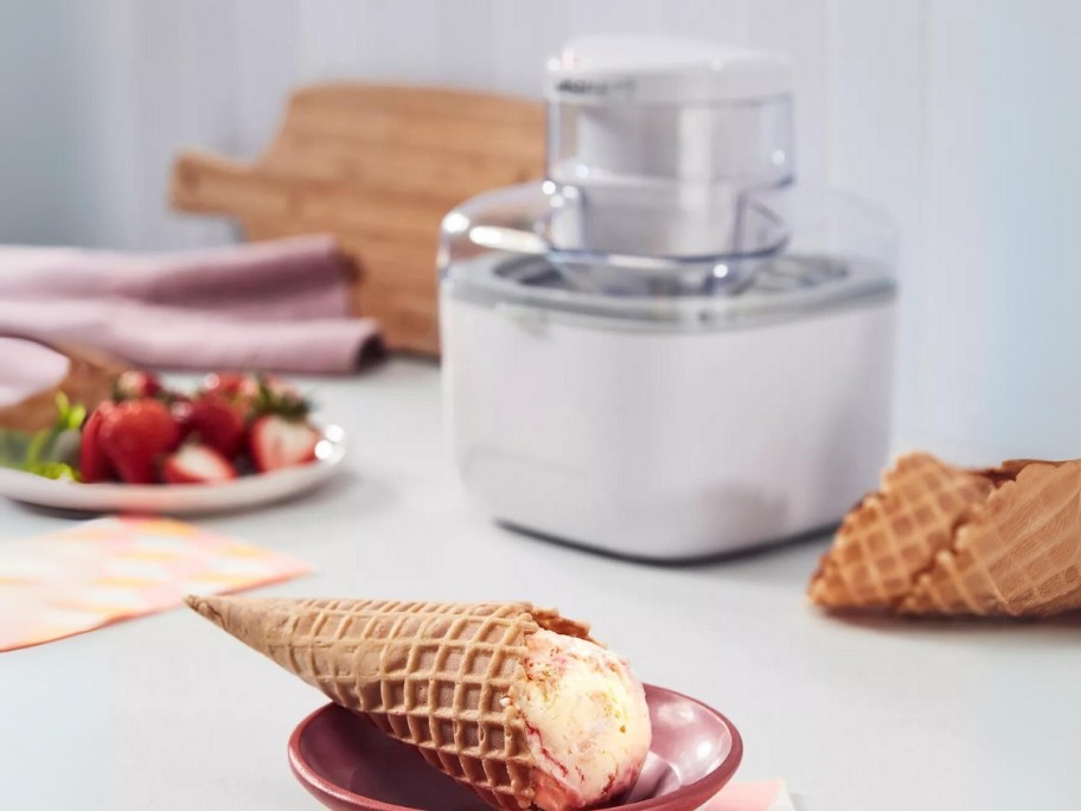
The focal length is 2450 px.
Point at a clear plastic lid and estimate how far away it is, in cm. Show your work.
Position in the image: (667, 200)
Edge pixels: (454, 211), (888, 218)
Span in the image = √((888 − 454)² + (218 − 211)²) = 434 px
Real span ≈ 19.6 cm
Distance = focal length × real span ÷ span in the image = 2450 × 19.6 ÷ 434 = 110.6 cm
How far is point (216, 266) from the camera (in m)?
1.585
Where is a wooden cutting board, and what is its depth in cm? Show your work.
Position in the image: (375, 183)
Edge pixels: (179, 208), (542, 161)
Span in the image = √((542 − 179)² + (208 − 161)²) = 366 px
Real span ≈ 23.5 cm
Distance = focal length × real span ÷ span in the image = 2450 × 23.5 ÷ 366 = 157.3 cm
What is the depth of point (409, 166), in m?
1.562
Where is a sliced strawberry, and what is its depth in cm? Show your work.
Position in the image: (139, 438)
Edge pixels: (128, 483), (147, 400)
Span in the image = √((147 − 128)² + (483 − 400)²) = 85 px
Real span ≈ 4.2 cm
Distance = focal length × real span ÷ span in the image = 2450 × 4.2 ÷ 85 = 121.1 cm
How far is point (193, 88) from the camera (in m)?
1.854
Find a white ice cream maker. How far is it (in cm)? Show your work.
Position in the image: (667, 314)
Edge pixels: (660, 40), (675, 556)
Span in the image = √((675 − 660)² + (556 − 40)²) = 516 px
Real span ≈ 23.2 cm
Distance = focal length × real span ÷ span in the image = 2450 × 23.2 ÷ 516 = 110.2 cm
